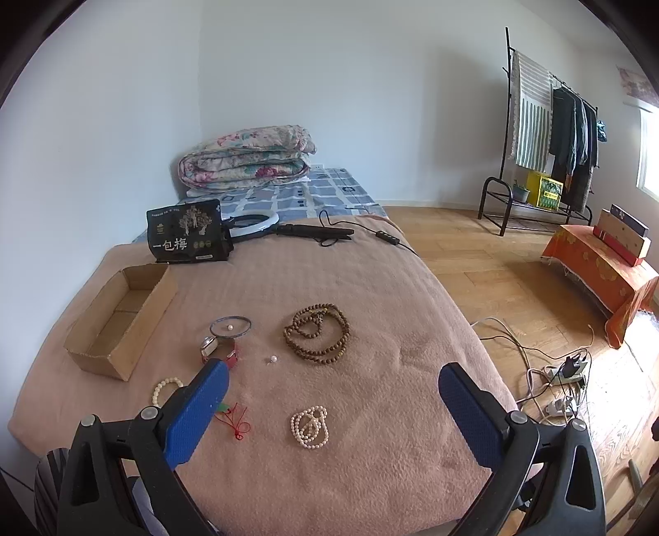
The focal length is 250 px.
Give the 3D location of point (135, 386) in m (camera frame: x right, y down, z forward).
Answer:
(-0.306, 0.157, 0.291)

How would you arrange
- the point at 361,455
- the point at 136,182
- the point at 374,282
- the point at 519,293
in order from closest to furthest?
the point at 361,455 → the point at 374,282 → the point at 136,182 → the point at 519,293

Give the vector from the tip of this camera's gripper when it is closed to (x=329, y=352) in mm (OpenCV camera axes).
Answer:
(-2, 60, 238)

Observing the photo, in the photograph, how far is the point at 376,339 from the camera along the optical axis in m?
0.39

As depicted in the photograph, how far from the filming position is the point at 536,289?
1006 millimetres

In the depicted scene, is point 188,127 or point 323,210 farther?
point 188,127

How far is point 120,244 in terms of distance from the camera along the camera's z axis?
2.374 feet

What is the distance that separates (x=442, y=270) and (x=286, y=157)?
0.97m

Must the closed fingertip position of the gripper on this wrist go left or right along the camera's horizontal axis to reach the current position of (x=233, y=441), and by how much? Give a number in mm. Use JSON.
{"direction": "left", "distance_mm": 117}

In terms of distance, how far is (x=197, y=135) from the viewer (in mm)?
1335

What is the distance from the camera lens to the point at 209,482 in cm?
20.0

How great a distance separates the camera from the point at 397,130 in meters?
1.56

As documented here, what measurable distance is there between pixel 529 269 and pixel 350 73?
1.72m

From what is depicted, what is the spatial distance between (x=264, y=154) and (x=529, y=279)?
156.6cm

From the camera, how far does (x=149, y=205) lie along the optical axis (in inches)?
36.24

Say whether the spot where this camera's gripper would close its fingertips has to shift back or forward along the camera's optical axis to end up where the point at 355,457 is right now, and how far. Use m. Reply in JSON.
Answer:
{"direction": "forward", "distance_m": 0.108}

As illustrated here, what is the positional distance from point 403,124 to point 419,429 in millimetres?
1912

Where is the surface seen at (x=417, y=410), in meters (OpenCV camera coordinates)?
(0.112, 0.157, 0.283)

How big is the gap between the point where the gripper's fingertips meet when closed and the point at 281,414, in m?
0.21

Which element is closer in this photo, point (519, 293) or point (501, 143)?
point (519, 293)

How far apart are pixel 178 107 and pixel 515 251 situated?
2293 mm

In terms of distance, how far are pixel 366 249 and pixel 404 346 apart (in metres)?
0.31

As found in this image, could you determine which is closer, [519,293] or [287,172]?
[519,293]

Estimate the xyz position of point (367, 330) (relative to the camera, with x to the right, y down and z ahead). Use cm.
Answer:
(6.0, 7.0, 40.1)

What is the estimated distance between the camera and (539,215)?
5.989ft

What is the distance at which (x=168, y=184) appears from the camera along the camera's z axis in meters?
1.07

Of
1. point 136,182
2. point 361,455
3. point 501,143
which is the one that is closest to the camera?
point 361,455
